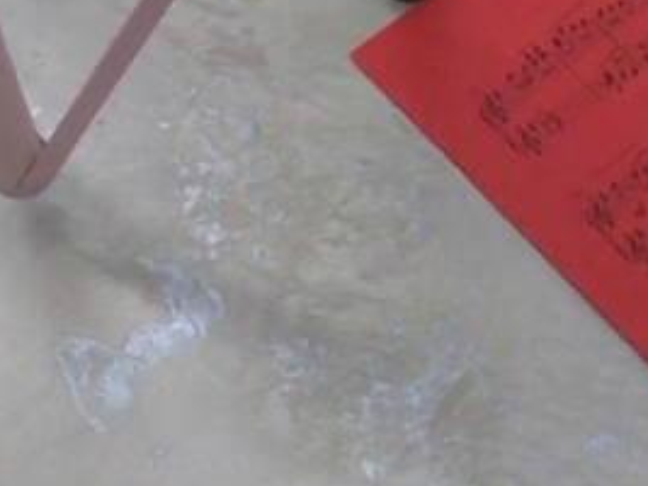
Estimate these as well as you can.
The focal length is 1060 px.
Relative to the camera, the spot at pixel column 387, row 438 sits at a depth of 33 cm.
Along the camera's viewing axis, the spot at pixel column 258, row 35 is 37 cm out.
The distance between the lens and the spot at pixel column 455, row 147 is 36 cm.
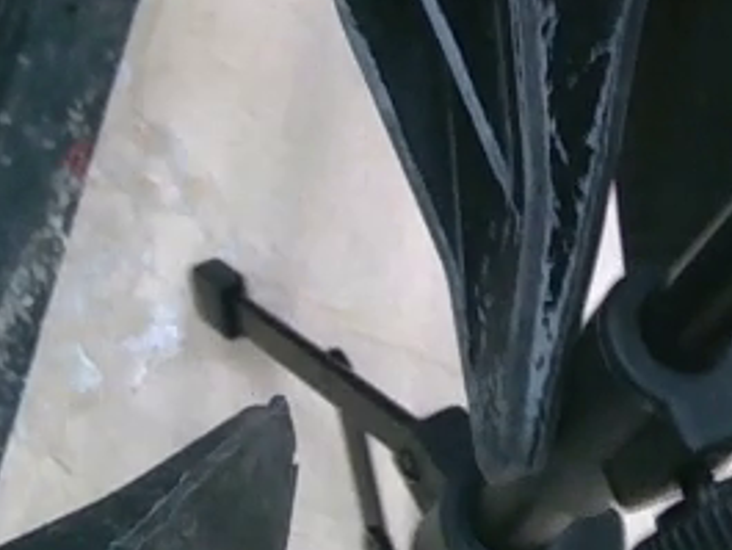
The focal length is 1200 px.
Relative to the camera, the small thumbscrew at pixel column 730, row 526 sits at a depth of 13 cm.
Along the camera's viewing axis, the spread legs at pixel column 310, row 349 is 30 cm out.
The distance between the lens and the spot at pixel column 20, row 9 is 35 cm.
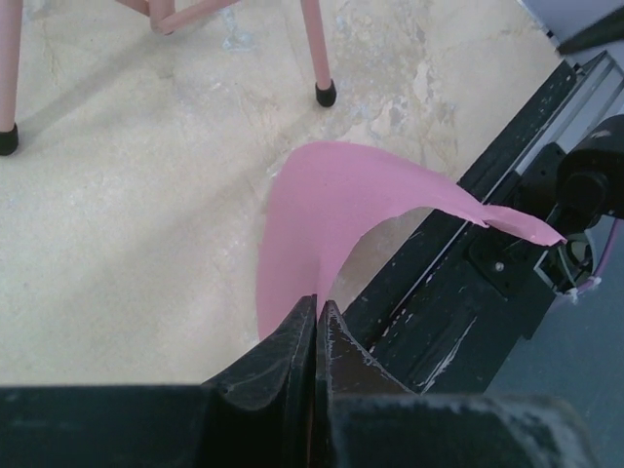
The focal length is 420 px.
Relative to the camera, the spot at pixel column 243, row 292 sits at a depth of 35 cm.
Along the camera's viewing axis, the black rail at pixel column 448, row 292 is 40 cm out.
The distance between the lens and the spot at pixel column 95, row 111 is 35 cm.
